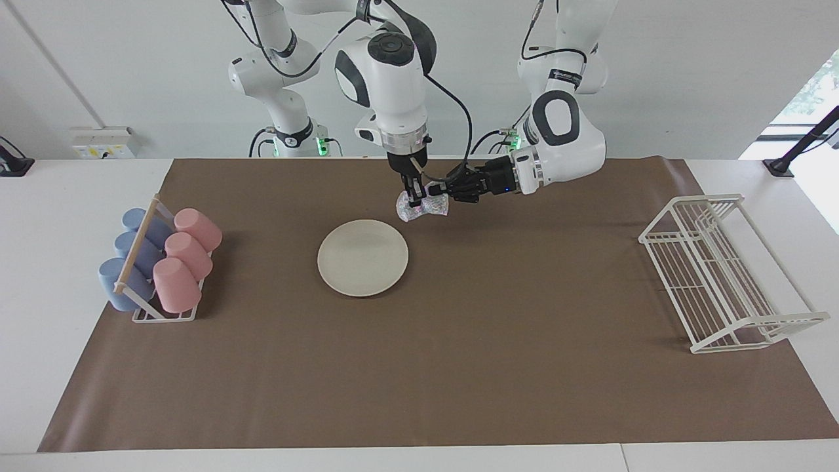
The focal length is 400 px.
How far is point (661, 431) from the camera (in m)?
0.81
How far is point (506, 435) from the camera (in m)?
0.80
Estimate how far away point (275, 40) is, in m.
1.01
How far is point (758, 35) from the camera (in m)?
1.62
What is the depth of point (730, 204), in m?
0.97
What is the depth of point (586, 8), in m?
0.76
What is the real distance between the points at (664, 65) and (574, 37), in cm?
121.9
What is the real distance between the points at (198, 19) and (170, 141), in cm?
68.7
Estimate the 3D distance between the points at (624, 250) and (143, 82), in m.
1.93
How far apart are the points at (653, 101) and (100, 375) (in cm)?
222.5
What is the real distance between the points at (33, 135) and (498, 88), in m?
2.14
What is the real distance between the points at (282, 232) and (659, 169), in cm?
113.5
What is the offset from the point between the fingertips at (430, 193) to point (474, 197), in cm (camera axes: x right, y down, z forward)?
9.5, 0.8, 1.5
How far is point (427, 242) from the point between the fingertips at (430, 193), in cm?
23.3
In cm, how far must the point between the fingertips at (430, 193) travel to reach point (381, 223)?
25.3
